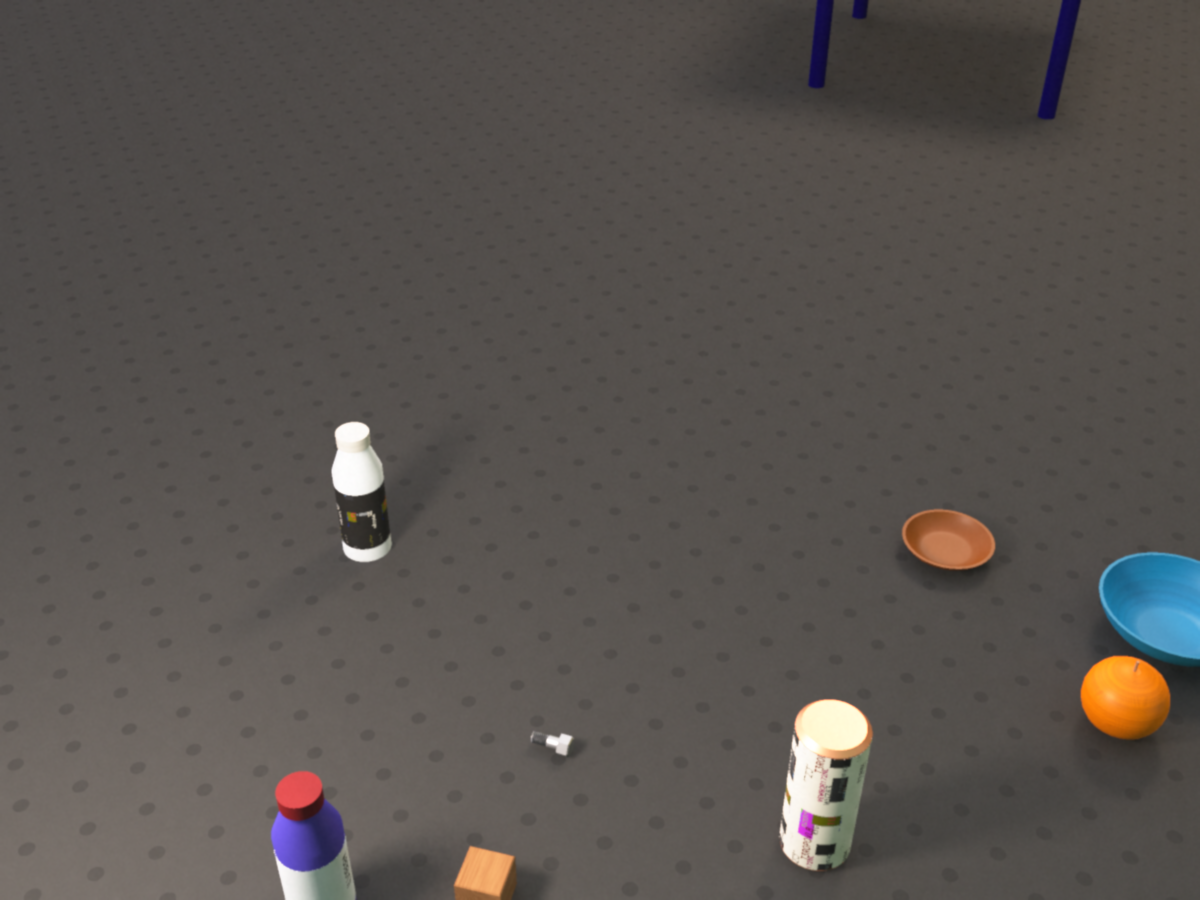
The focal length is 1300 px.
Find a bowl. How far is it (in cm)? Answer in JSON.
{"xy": [948, 539], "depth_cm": 125.7}
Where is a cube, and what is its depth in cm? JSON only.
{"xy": [486, 876], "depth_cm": 91.6}
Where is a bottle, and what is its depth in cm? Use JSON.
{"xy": [360, 495], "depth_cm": 118.5}
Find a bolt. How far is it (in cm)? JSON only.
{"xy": [555, 742], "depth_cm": 104.2}
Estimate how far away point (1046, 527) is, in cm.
127.8
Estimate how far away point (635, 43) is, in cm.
237.4
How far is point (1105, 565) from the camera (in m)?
1.23
